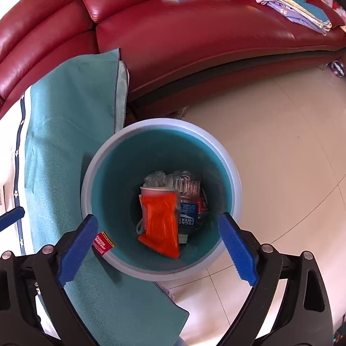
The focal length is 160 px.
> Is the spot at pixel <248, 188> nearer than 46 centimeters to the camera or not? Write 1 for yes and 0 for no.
0
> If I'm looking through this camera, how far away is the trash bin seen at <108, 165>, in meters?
I'd estimate 0.26 meters.
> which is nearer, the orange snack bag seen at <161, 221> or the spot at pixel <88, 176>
The spot at pixel <88, 176> sits closer.
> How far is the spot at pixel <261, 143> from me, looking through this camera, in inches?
It's roughly 25 inches from the lens.
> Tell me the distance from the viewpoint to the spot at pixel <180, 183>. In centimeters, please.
It's roughly 34 centimeters from the lens.
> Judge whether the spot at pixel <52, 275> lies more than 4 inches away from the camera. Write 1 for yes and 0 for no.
0
